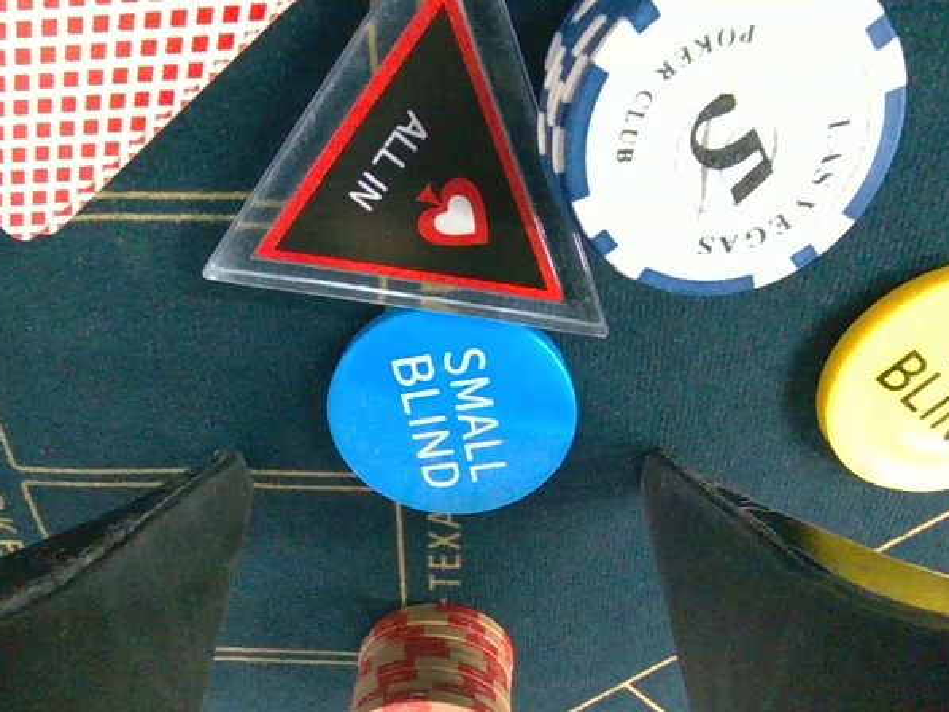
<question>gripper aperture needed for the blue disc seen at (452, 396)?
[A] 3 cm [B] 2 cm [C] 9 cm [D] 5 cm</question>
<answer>D</answer>
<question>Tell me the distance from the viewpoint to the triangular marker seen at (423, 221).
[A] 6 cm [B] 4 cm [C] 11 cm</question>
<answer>C</answer>
